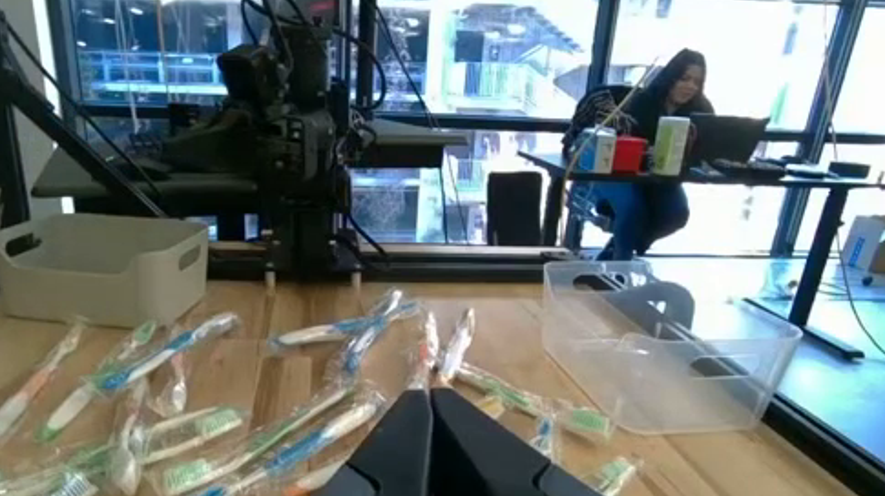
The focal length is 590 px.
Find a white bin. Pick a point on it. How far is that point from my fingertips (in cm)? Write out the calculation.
Where the fingertips would meet: at (437, 408), depth ≈ 10.9 cm
White bin: at (670, 382), depth ≈ 42.8 cm
Ahead = object depth - fingertip depth = 42.8 - 10.9 = 31.9 cm
Right of the fingertips ≈ 20.1 cm
Down from the fingertips ≈ 3.6 cm
Total distance = √(ahead² + right² + down²) = √(31.9² + 20.1² + 3.6²) = 37.9 cm
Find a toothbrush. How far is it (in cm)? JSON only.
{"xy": [0, 423], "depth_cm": 40.8}
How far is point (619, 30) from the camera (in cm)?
355.3
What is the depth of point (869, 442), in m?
2.056
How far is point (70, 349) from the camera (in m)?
0.533
